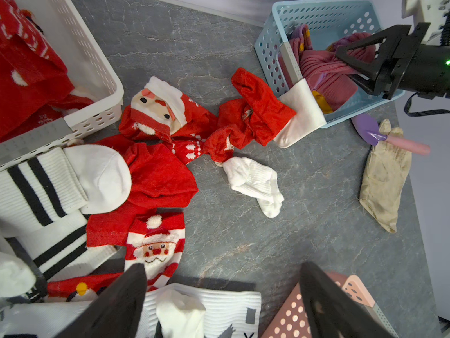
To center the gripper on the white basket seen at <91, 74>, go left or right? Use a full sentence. The white basket seen at <91, 74> is positioned to the gripper's left.
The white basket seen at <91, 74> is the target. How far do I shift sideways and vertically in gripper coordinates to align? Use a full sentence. The in-plane displacement from the gripper axis to the white basket seen at <91, 74> amounts to 7.0 in to the left and 3.0 in up.
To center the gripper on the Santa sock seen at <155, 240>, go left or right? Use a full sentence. The Santa sock seen at <155, 240> is positioned to the gripper's left.
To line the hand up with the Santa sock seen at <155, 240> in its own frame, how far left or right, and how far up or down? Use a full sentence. To line the gripper up with the Santa sock seen at <155, 240> in its own frame, it should move 3.4 in to the left and 4.4 in down.
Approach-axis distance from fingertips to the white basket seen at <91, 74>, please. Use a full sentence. The gripper's remaining advance to be level with the white basket seen at <91, 74> is 9.0 in.
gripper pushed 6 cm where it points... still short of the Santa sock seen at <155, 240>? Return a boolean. true
